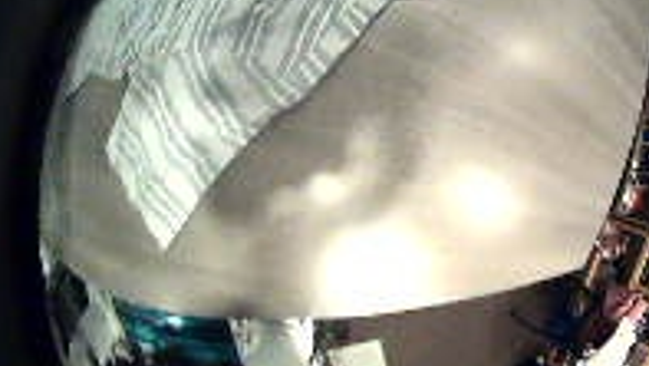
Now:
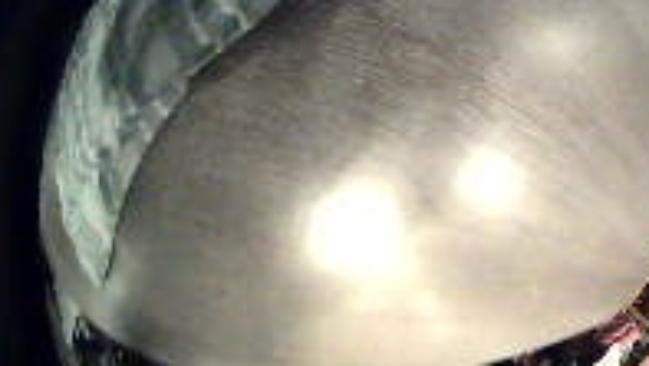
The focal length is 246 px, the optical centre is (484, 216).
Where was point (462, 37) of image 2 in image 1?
[405, 91]
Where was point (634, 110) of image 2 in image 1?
[520, 100]
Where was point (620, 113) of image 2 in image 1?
[509, 104]
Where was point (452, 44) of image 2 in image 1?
[401, 95]
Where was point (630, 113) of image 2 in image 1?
[518, 103]
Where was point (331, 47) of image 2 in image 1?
[350, 106]
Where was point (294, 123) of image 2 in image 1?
[339, 139]
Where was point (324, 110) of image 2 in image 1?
[351, 132]
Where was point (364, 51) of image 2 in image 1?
[364, 105]
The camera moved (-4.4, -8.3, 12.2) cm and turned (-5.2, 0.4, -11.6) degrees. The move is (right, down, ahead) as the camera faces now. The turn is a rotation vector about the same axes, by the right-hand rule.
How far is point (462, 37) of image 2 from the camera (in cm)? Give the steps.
Same point in image 1: (405, 91)
Lens distortion: too large to triangulate
Depth by eye ≈ 10.0 cm
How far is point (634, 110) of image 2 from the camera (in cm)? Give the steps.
Same point in image 1: (520, 100)
Lens distortion: too large to triangulate
Depth by eye ≈ 17.4 cm
